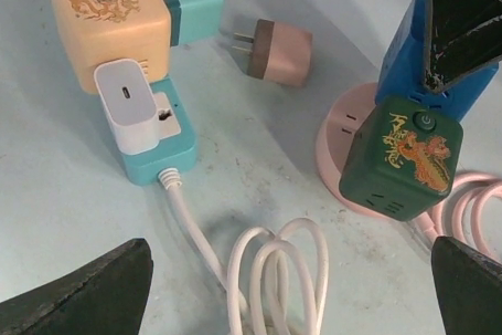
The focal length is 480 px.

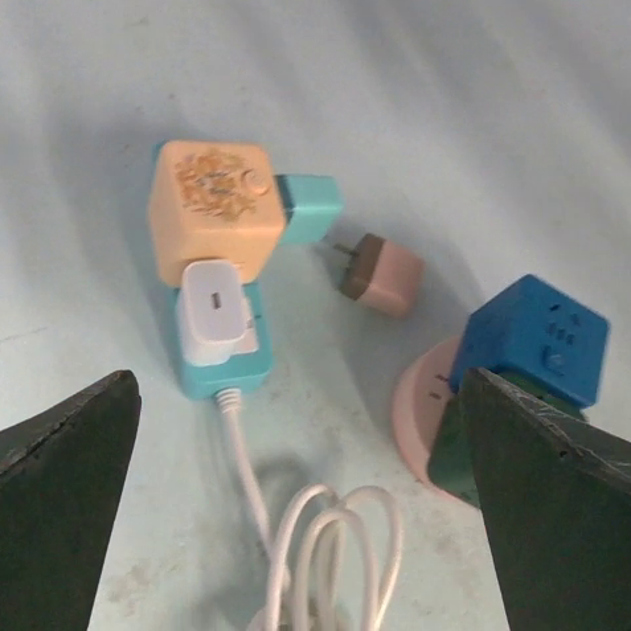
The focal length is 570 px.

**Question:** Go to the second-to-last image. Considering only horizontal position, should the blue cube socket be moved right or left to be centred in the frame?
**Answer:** Left

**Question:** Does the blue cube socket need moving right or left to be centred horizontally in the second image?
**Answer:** Left

